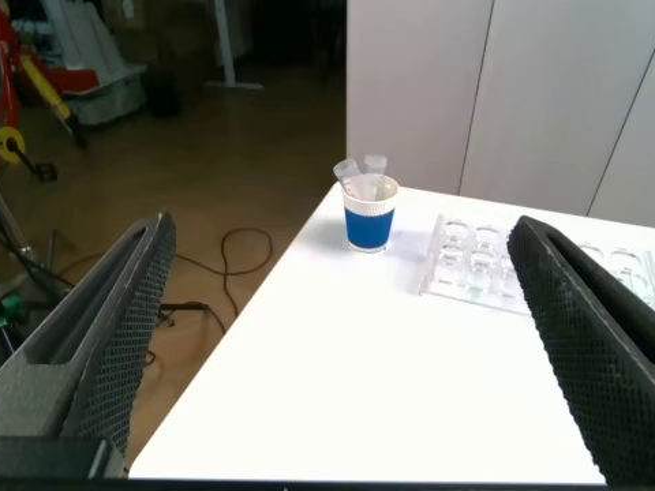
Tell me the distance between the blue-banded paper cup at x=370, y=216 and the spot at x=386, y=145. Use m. approximately 0.85 m
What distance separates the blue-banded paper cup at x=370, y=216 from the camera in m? approximately 0.59 m
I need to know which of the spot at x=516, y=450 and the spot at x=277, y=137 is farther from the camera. the spot at x=277, y=137
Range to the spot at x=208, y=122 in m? approximately 2.98 m
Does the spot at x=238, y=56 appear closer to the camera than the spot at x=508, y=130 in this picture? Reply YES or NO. NO
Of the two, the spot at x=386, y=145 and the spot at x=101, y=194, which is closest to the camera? the spot at x=386, y=145
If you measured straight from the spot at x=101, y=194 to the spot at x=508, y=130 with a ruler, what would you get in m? approximately 1.99 m
